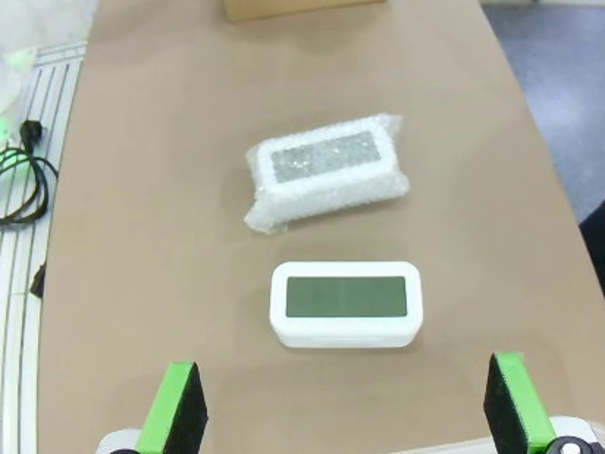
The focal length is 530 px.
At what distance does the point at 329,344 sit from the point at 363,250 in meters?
0.113

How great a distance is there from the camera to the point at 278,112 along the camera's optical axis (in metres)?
0.647

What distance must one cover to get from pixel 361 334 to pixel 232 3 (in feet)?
1.662

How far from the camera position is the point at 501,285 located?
517 mm

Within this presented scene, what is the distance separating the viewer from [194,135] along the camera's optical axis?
637mm

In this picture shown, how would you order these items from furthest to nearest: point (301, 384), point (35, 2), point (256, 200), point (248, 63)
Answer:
point (35, 2), point (248, 63), point (256, 200), point (301, 384)

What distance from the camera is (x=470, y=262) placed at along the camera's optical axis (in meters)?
0.533

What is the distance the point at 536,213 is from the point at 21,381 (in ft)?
2.235

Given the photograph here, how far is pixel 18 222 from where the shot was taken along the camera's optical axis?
2.436 ft

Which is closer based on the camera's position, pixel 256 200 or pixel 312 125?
pixel 256 200

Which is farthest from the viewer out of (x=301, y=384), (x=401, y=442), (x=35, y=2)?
(x=35, y=2)

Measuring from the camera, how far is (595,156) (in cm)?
167.8

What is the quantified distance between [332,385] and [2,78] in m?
0.790

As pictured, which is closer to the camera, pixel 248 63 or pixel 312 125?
pixel 312 125

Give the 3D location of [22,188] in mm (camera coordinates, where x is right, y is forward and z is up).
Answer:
(-451, 780, 60)

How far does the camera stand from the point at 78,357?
0.507m

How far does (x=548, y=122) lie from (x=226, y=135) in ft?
4.951

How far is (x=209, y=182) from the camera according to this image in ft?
1.971

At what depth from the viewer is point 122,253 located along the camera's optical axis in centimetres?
56.4

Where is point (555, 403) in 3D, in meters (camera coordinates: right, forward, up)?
(0.240, 0.453, -0.170)

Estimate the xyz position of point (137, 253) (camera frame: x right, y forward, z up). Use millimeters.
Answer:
(-180, 562, -29)

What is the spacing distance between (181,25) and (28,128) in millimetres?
314

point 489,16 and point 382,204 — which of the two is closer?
point 382,204
